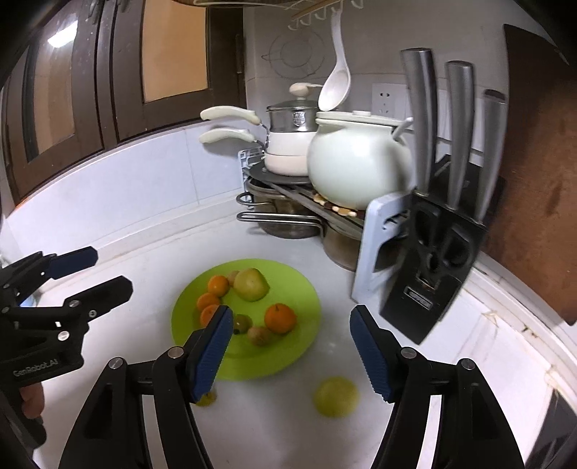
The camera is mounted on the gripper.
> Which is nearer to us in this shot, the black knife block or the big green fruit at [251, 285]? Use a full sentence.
Between the black knife block and the big green fruit at [251, 285], the one that comes first in depth is the black knife block.
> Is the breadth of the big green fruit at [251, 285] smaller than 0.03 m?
no
